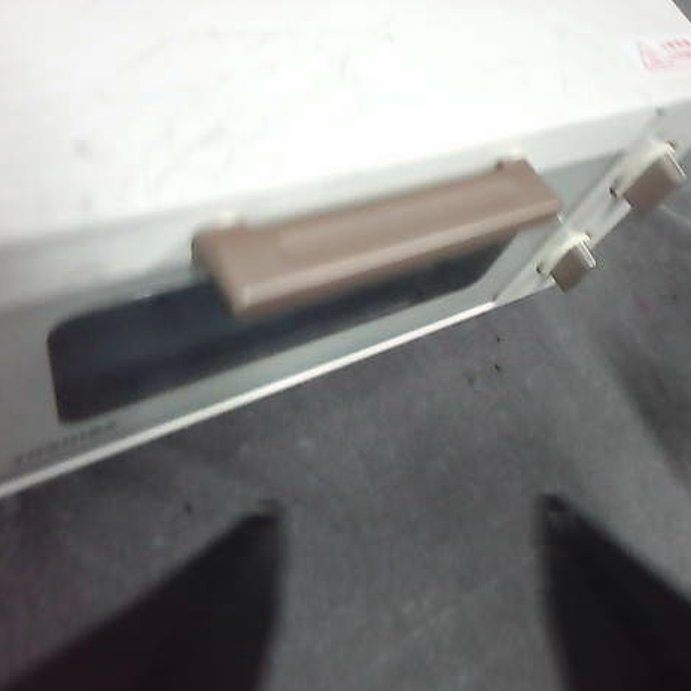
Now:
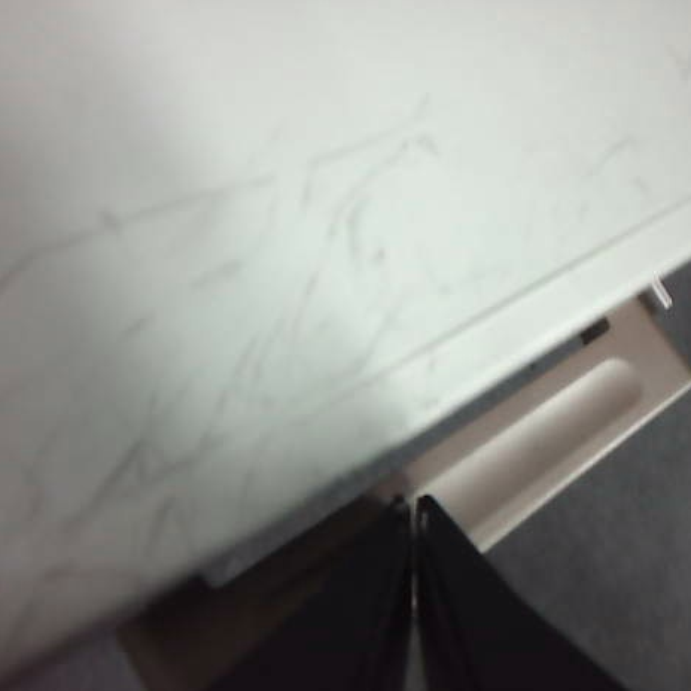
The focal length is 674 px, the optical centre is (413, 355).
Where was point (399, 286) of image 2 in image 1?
[367, 96]
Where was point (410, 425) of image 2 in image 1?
[367, 158]
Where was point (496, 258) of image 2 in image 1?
[426, 96]
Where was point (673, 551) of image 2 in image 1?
[615, 495]
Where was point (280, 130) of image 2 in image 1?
[305, 16]
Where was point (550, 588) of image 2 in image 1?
[504, 506]
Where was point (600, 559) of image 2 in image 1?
[549, 491]
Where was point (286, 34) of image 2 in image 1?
out of view
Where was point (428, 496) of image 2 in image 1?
on the gripper
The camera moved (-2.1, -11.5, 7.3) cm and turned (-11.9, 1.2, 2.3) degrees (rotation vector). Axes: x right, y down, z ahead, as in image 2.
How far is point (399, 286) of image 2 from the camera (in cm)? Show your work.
In image 1: (367, 96)
Lens distortion: small
Without the rotation = (367, 96) rotated by (11.9, -1.2, -2.3) degrees = (332, -79)
Shift in y = -79 - 286 = -365 px
Pixels from centre = -79 - 355 = -434 px
Depth = (focal length * move down - pixels from centre * move ahead) / shift = (674 * (-11.5) - (-434) * 7.3) / (-365) = (-7751 - (-3168.2)) / (-365) = -4582.8 / (-365) = 12.6 cm
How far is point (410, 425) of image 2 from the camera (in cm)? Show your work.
In image 1: (367, 158)
Lens distortion: small
Without the rotation = (367, 158) rotated by (11.9, -1.2, -2.3) degrees = (336, -4)
Shift in y = -4 - 425 = -429 px
Pixels from centre = -4 - 355 = -359 px
Depth = (focal length * move down - pixels from centre * move ahead) / shift = (674 * (-11.5) - (-359) * 7.3) / (-429) = (-7751 - (-2620.7)) / (-429) = -5130.3 / (-429) = 12.0 cm
